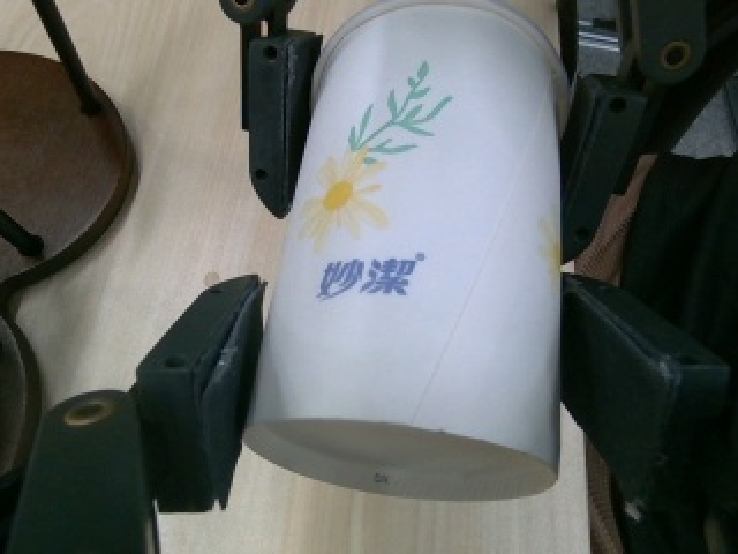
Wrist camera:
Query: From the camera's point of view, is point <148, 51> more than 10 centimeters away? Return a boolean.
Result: True
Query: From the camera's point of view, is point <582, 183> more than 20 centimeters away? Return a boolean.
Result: False
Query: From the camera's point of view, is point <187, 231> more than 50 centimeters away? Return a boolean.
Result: False
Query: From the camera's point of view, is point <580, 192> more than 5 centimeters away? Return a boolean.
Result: True
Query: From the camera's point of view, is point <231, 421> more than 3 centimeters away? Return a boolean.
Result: True
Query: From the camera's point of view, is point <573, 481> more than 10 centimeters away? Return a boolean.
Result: True
